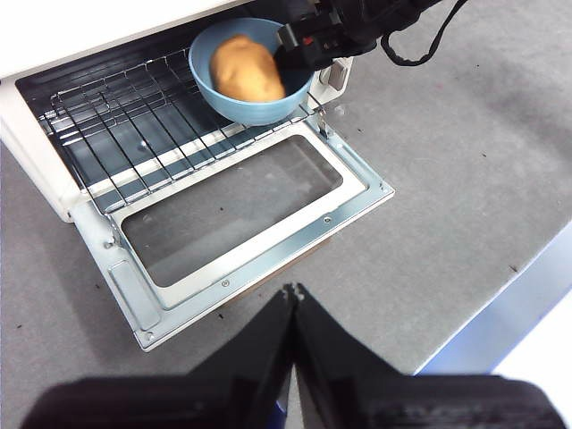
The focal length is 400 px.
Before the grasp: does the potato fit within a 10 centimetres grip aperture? yep
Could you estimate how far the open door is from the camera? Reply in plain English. It's about 45 centimetres away.
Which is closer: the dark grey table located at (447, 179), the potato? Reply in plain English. The potato sits closer.
